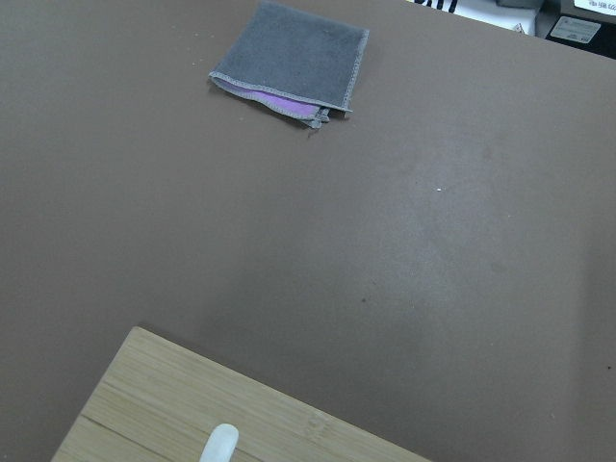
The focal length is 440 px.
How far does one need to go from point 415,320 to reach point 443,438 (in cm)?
8.2

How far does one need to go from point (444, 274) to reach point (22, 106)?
40.7 cm

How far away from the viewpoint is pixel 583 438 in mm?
306

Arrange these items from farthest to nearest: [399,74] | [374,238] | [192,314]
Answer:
[399,74]
[374,238]
[192,314]

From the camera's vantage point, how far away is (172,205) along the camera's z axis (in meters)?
0.373

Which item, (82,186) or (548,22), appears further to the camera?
(548,22)

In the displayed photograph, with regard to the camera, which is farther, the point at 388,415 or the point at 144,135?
the point at 144,135

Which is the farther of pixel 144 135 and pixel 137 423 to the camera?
pixel 144 135

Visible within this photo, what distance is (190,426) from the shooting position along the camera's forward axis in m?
0.285

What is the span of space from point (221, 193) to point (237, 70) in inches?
5.08

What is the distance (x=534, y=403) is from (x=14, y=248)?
0.409 meters

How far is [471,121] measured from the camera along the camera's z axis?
42.2 centimetres

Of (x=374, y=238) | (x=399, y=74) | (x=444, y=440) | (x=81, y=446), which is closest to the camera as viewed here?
(x=81, y=446)

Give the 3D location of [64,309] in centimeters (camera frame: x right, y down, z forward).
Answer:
(-18.3, 6.0, 33.2)

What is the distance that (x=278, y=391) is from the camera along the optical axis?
0.297 m

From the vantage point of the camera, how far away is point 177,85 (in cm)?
42.9

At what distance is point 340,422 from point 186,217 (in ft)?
0.653

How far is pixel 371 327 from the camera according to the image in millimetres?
334

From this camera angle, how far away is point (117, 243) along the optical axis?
357mm

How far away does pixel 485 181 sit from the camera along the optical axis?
1.291ft

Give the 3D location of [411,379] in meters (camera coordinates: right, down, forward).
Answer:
(0.073, 0.108, 0.319)

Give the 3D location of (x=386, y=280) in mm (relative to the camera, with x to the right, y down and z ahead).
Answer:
(61, 40, 351)

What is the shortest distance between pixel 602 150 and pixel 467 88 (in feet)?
0.447
